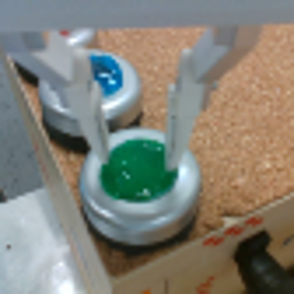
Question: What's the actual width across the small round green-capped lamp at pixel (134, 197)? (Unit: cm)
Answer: 6 centimeters

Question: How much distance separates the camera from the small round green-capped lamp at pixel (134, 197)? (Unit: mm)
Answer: 184 millimeters

